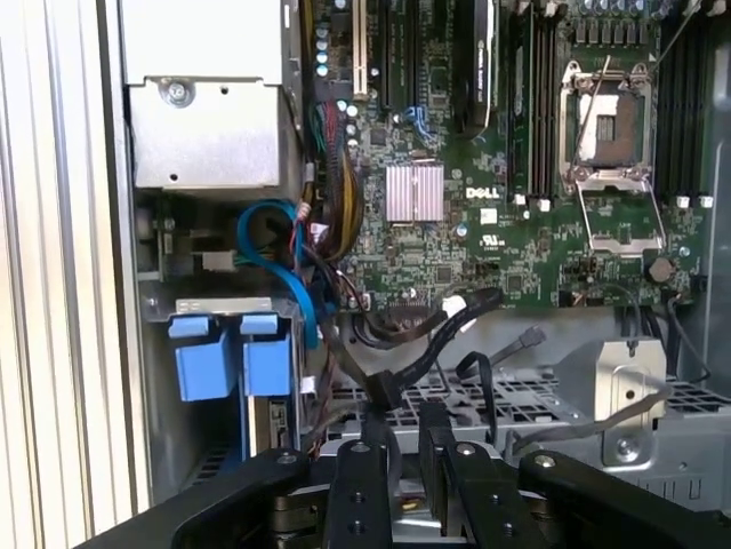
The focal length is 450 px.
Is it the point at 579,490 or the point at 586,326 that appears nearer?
the point at 579,490

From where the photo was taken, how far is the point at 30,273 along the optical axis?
0.35m

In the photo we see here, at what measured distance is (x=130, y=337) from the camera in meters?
0.20

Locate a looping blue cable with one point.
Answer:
[243, 233]

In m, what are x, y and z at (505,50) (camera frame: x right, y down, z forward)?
(0.103, -0.170, 0.333)

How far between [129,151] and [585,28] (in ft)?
1.10

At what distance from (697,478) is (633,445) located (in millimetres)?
53

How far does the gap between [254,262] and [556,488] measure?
215 millimetres

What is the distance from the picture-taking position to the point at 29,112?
336 mm

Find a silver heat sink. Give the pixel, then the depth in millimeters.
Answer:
(414, 190), 337 millimeters

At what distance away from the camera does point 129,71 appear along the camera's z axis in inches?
7.31

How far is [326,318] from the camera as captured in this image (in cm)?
25.3

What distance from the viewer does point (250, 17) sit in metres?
0.19

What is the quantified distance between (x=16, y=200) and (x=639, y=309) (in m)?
0.51

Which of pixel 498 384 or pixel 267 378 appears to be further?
pixel 498 384

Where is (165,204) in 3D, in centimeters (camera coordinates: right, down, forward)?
(-9.9, -3.7, 22.1)

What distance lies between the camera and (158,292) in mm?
219

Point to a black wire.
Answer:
(383, 395)

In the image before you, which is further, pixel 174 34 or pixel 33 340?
pixel 33 340

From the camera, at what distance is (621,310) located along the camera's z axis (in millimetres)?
383

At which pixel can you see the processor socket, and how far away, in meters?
(611, 127), 0.352 meters
